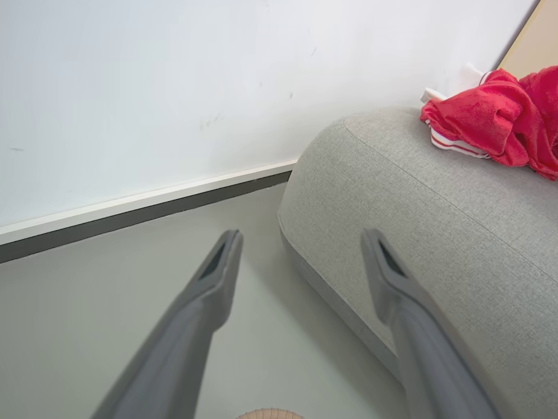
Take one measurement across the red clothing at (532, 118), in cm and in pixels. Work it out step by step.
True size ≈ 12.1 cm
Opposite edges: (513, 166), (554, 66)
Size in pixels = √((554 - 513)² + (166 - 66)²) = 108 px
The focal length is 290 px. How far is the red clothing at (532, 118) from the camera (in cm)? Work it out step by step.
Depth = focal length × true size / size in pixels = 290 × 12.1 / 108 = 32.5 cm
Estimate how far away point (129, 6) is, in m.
0.36
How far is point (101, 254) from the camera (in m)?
0.52
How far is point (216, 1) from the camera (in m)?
0.42
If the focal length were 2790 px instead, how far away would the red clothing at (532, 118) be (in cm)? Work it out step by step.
Depth = focal length × true size / size in pixels = 2790 × 12.1 / 108 = 312.6 cm
